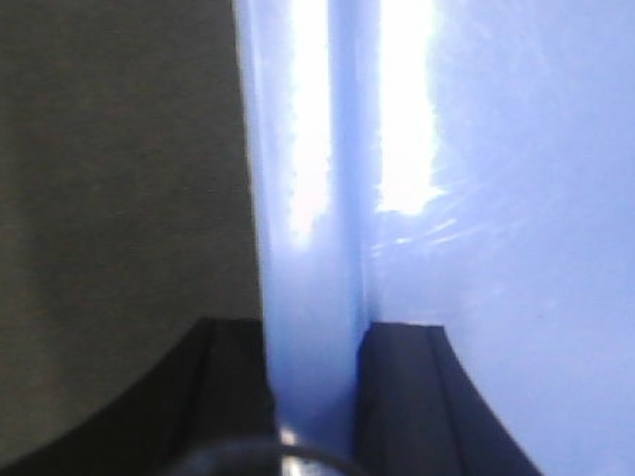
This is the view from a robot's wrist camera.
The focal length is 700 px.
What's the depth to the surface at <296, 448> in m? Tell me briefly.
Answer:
Around 0.104 meters.
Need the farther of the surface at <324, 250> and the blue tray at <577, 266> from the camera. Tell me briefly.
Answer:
The blue tray at <577, 266>, by depth.
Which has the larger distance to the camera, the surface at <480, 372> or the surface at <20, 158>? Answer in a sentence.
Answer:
The surface at <20, 158>, it's more distant.
